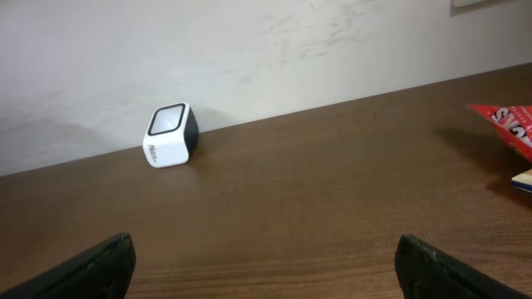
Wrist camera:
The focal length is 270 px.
By my estimate, the packet at (510, 117) is 324 mm from the camera.
Compared with the fingertips, the packet at (510, 117) sits off to the side by 298 mm right.
